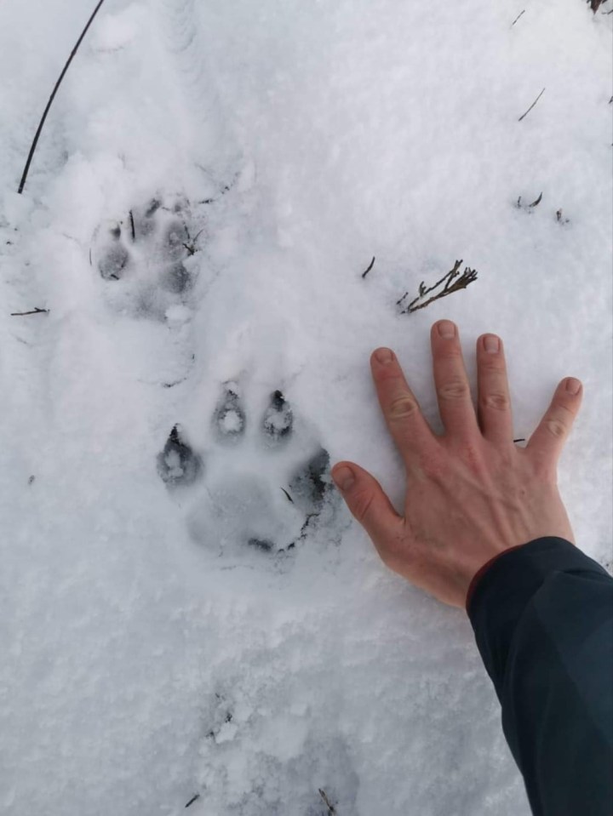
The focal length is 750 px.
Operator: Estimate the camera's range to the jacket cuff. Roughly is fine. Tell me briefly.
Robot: 47 cm from the camera.
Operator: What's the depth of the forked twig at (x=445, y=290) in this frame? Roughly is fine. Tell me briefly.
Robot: Around 54 cm.
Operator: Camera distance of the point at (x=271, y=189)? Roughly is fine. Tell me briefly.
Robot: 57 cm or so.
